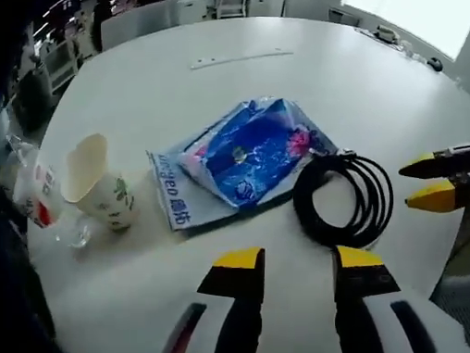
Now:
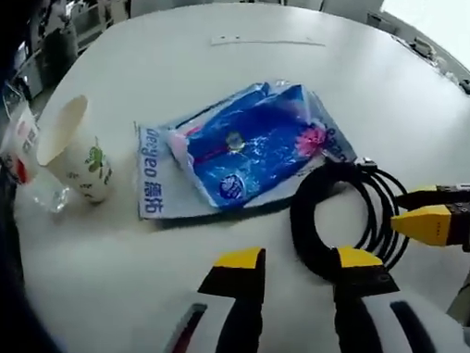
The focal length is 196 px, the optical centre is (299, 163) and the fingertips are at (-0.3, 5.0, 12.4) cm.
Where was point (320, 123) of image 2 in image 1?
[303, 127]
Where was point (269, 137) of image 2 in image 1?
[265, 146]
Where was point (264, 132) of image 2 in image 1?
[260, 142]
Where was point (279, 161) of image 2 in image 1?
[277, 164]
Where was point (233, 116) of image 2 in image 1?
[234, 133]
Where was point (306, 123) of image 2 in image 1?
[292, 129]
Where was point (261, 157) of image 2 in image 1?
[261, 162]
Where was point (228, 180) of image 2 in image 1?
[240, 185]
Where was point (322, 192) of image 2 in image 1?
[315, 182]
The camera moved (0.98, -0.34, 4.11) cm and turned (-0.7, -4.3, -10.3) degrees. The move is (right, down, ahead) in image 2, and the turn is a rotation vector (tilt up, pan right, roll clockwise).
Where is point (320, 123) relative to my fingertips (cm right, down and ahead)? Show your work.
Same point in image 1: (303, 127)
Lens distortion: small
Corrected for the turn = (303, 127) rotated by (0.7, 4.3, 10.3) degrees = (324, 127)
Disparity in x = 324 − 320 = 4 px, too small to triangulate
Depth by eye ≈ 19.8 cm
Right of the camera = (x − centre x) × depth / focal length = (320 − 299) × 19.8 / 196 = 2.1 cm
Down from the camera = (y − centre y) × depth / focal length = (123 − 163) × 19.8 / 196 = -4.0 cm
From the fingertips = (right, down, depth) − fingertips = (2.1, -4.0, 19.8) − (-0.3, 5.0, 12.4) = (2.4, -9.0, 7.4) cm
Between the fingers? no
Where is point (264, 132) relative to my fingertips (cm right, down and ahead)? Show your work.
Same point in image 1: (260, 142)
Lens distortion: small
Corrected for the turn = (260, 142) rotated by (0.7, 4.3, 10.3) degrees = (279, 135)
Disparity in x = 279 − 264 = 15 px
Pixels from centre = 279 − 299 = -20 px
Depth = (focal length × move right − pixels from centre × move ahead) / disparity = (196 × 0.98 − (-20) × 4.11) / 15 = (192.08 − (-82.2)) / 15 = 274.28 / 15 = 18.3 cm
Right of the camera = (x − centre x) × depth / focal length = (264 − 299) × 18.3 / 196 = -3.3 cm
Down from the camera = (y − centre y) × depth / focal length = (132 − 163) × 18.3 / 196 = -2.9 cm
From the fingertips = (right, down, depth) − fingertips = (-3.3, -2.9, 18.3) − (-0.3, 5.0, 12.4) = (-3.0, -7.9, 5.9) cm
Between the fingers? no
